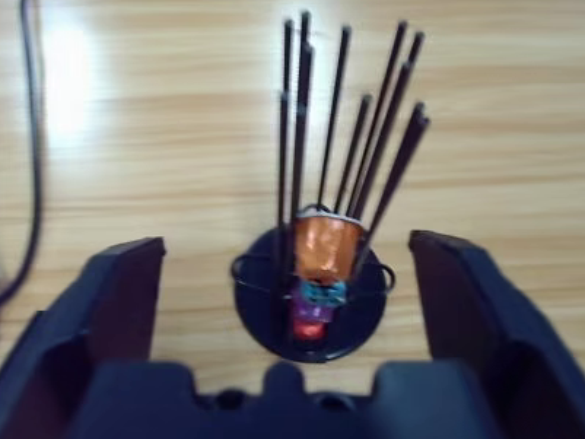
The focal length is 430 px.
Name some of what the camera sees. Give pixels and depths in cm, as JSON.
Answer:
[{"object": "capsule stand", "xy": [314, 276], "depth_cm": 20.4}, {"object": "orange capsule", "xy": [327, 245], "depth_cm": 19.4}]

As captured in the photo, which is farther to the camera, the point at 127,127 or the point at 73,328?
the point at 127,127

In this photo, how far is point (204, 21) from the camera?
0.459 m

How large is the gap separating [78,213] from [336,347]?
0.223 metres

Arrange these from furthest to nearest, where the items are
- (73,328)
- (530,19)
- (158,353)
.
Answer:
(530,19)
(158,353)
(73,328)

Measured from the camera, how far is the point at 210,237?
0.331 m

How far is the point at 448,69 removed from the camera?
0.439m

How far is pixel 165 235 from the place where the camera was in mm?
330

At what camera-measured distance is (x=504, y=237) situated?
34.4 cm

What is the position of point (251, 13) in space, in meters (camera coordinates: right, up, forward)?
(-0.042, 0.211, 0.467)

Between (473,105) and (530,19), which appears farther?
(530,19)

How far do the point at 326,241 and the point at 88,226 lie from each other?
0.725ft

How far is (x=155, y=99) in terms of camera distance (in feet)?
1.318

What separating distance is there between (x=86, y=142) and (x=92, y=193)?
5.4cm

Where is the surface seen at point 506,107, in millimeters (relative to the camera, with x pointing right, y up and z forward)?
(198, 103, 417)

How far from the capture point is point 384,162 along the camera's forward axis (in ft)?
1.239

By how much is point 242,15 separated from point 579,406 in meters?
0.477

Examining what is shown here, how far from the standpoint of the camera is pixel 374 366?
285 millimetres
